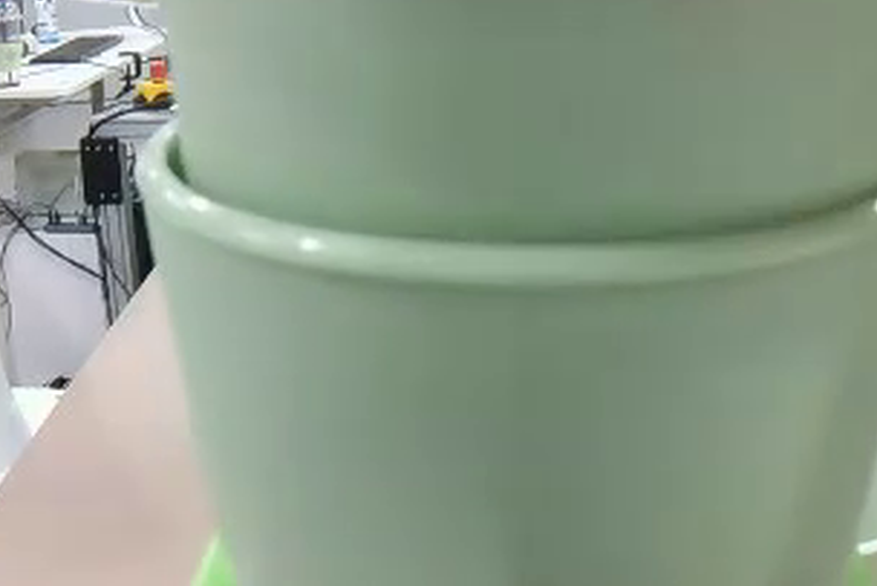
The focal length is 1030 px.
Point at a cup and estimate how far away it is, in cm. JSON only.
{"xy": [540, 489], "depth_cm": 8.4}
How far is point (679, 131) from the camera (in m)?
0.072
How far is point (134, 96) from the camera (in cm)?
234.9
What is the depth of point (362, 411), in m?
0.084
